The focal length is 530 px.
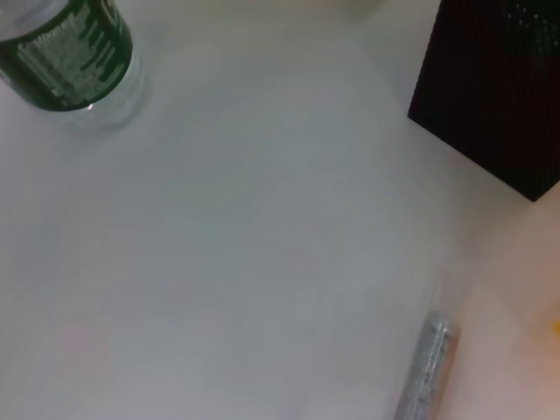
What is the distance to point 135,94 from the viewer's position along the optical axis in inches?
10.18

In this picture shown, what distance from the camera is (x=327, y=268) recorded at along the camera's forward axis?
0.24 metres

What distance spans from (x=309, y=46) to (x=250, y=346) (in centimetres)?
15.2

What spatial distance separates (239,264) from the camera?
240mm

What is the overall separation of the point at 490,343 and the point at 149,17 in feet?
0.76

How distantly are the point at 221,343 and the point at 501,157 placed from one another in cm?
14.4

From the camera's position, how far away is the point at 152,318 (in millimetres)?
236

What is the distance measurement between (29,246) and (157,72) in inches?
4.19

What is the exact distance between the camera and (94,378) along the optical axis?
0.753ft

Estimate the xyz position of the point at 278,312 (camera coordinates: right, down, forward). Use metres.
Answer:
(-0.003, 0.045, 0.232)

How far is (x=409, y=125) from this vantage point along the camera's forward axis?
0.26 metres

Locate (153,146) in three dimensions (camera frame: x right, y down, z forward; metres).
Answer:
(-0.065, -0.032, 0.262)

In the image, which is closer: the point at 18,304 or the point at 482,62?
the point at 482,62

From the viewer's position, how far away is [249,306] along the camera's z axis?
23.4 centimetres

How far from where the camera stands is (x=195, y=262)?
24.2 centimetres

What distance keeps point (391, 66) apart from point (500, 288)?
119 mm

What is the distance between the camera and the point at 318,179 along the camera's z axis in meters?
0.25

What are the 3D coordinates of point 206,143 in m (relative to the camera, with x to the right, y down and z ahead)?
(-0.039, -0.034, 0.261)

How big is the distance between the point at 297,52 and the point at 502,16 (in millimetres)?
125

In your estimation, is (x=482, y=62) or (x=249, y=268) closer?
(x=482, y=62)
